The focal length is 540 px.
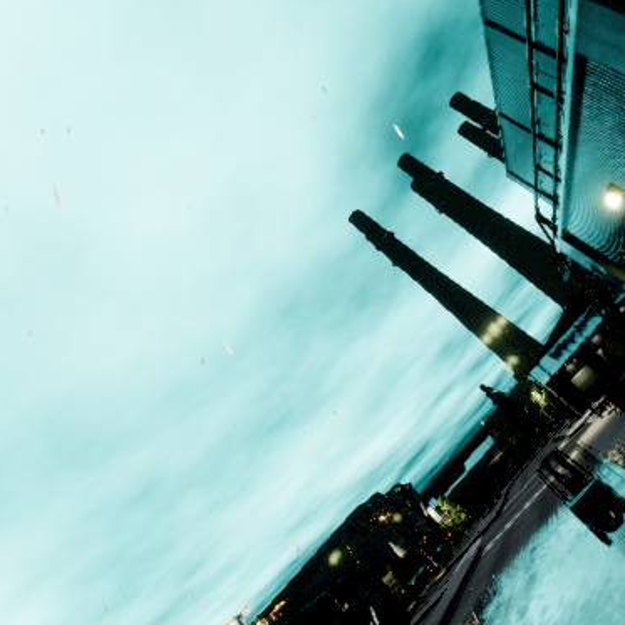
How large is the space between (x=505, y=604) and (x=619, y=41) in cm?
1940

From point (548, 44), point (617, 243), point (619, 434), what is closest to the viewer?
point (617, 243)

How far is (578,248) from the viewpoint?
1201cm

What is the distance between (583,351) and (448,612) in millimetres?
51513

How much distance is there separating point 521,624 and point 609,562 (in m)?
3.89

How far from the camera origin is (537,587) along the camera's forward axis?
17146mm

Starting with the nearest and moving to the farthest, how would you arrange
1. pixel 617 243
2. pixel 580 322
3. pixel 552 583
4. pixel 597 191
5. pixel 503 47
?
pixel 597 191 → pixel 617 243 → pixel 552 583 → pixel 503 47 → pixel 580 322

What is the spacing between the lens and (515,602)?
18218 millimetres

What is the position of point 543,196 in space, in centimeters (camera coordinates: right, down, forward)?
(1577, -807, 3582)

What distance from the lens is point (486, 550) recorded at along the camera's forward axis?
41.4 meters

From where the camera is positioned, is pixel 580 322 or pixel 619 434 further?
pixel 580 322

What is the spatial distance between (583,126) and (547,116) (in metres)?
21.7

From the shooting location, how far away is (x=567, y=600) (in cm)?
1325

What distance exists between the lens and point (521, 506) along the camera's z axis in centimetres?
4454

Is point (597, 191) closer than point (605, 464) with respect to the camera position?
Yes

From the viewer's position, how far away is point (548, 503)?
31.0 m

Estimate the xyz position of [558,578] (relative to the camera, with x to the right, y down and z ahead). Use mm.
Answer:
(6825, 7250, 15575)

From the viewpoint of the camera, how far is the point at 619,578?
11.2 meters

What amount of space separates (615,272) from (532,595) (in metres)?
10.6

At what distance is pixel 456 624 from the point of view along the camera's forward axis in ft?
84.2

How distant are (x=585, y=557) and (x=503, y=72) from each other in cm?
2125

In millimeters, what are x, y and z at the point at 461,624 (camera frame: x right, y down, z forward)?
(6416, 13181, 24390)

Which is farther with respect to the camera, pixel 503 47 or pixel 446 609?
pixel 446 609
